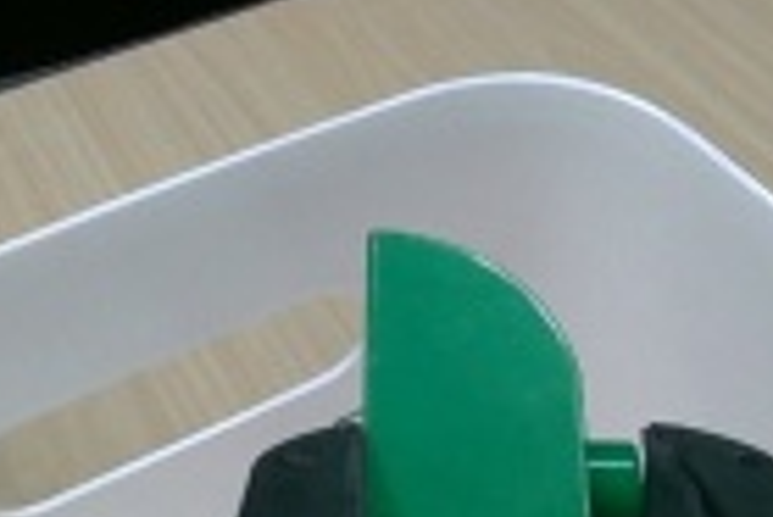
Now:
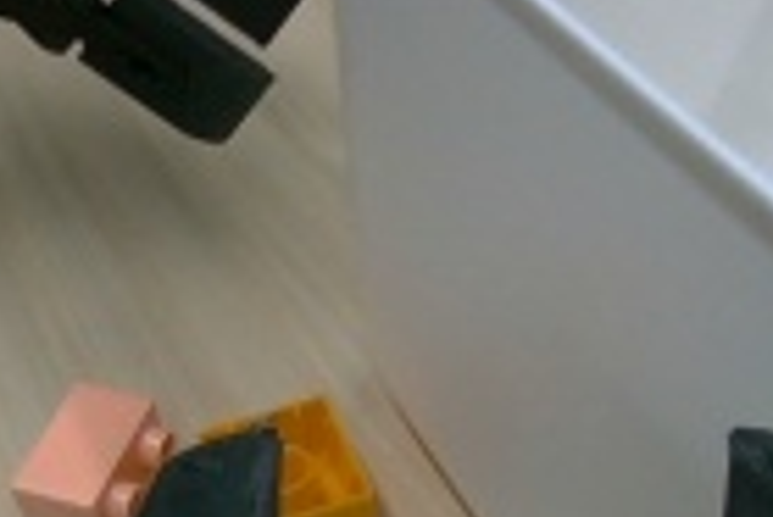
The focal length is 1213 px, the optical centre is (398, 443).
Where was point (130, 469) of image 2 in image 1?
out of view
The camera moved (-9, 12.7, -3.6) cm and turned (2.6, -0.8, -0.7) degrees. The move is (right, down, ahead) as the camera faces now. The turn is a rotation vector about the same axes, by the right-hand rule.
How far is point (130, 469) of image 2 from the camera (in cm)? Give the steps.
In image 1: out of view, so can't triangulate
Estimated depth ~ 26.0 cm
